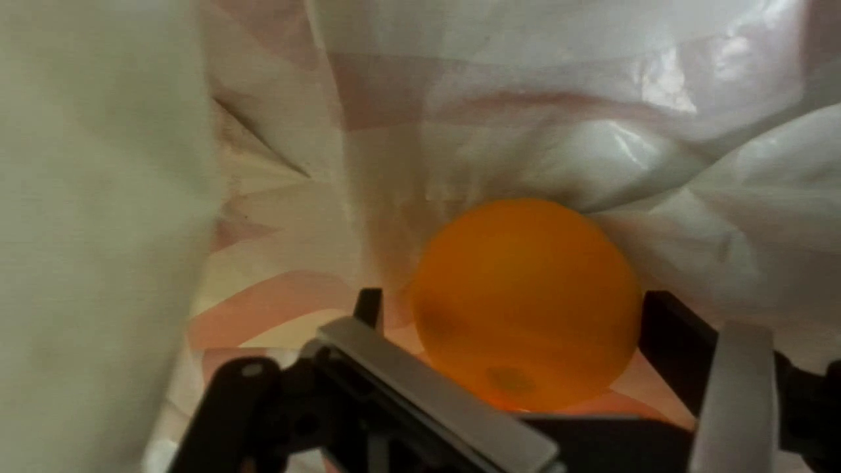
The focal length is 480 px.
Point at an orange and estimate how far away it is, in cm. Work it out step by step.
Pixel: (527, 294)
Opposite edges: (431, 241), (624, 367)
Apparent span = √((624 − 431)² + (367 − 241)²) = 230 px
True span ≈ 7.3 cm
Distance = focal length × true span / apparent span = 480 × 7.3 / 230 = 15.2 cm
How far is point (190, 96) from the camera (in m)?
0.171
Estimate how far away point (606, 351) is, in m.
0.147
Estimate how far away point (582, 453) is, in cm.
8.3
